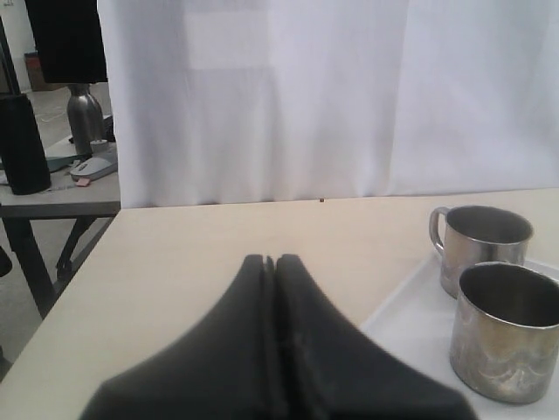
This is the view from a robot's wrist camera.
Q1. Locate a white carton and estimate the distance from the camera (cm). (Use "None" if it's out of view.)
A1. None

Q2. tray visible? Yes or no?
A2. yes

Q3. Where in the image can you see a metal bottle? (Use "None" if it's out of view.)
A3. (84, 114)

